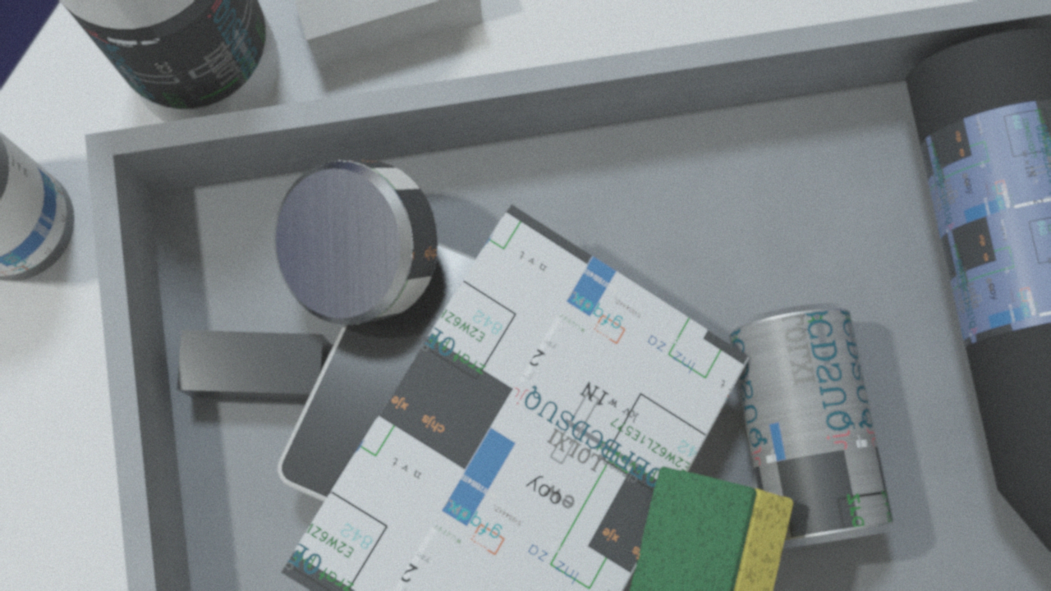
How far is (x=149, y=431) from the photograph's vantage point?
724mm

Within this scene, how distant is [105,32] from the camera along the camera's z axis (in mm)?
674

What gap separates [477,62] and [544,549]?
0.301 m

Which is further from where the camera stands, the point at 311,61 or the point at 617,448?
the point at 311,61

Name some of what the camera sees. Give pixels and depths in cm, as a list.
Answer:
- can (355, 241): 70.8 cm

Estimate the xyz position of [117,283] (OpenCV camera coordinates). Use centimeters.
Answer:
(-21.2, -0.6, 72.2)

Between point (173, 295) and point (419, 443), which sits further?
point (173, 295)

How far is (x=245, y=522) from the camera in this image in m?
0.768

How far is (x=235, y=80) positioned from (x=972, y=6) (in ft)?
1.327

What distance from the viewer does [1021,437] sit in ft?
2.313

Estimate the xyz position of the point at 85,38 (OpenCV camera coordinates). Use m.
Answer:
(-0.263, -0.154, 0.830)

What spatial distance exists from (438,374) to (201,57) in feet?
0.681

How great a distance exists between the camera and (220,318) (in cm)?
79.1

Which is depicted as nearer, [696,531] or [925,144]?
[696,531]

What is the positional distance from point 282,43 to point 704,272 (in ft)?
0.937

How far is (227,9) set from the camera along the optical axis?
27.81 inches

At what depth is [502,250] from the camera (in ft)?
2.332

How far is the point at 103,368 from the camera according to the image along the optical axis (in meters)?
0.789
